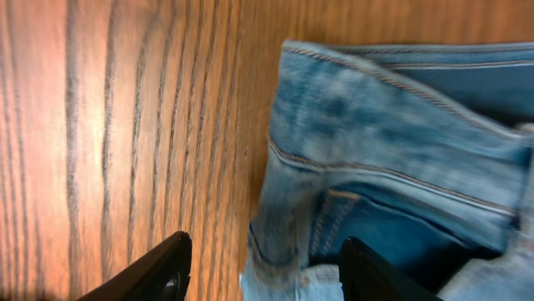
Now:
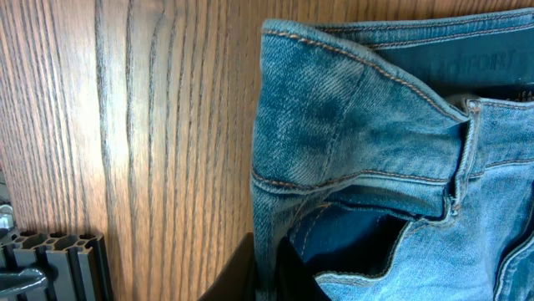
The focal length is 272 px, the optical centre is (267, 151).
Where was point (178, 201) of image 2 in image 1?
hidden
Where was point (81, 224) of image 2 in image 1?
[32, 288]
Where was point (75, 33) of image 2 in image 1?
[39, 35]
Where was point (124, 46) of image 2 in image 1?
[104, 54]
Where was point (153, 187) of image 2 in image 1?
[135, 237]
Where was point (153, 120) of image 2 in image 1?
[139, 149]
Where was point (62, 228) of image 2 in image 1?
[4, 294]
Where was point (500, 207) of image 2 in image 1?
out of view
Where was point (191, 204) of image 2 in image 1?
hidden
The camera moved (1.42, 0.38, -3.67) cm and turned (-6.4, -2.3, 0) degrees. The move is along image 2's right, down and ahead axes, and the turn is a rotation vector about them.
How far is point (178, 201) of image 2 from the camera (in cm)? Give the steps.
Match in image 1: hidden, so can't triangulate
Depth: about 18.4 cm
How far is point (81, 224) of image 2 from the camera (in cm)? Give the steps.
Match in image 1: (32, 288)
Lens distortion: small
With the camera's turn undone = (32, 288) rotated by (6.4, 2.3, 0) degrees = (61, 248)
Shift in y = 248 - 224 = 24 px
Pixels from centre = 248 - 151 = 97 px
Depth = (focal length * move down - pixels from centre * move ahead) / shift = (272 * 0.38 - 97 * (-3.67)) / 24 = (103.36 - (-355.99)) / 24 = 459.35 / 24 = 19.1 cm
